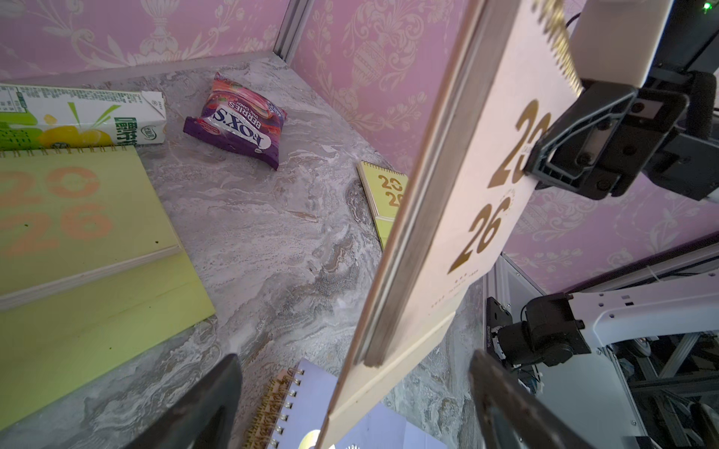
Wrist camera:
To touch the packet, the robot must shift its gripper 0.178 metres to the left, 0.048 metres up and 0.338 metres forward.
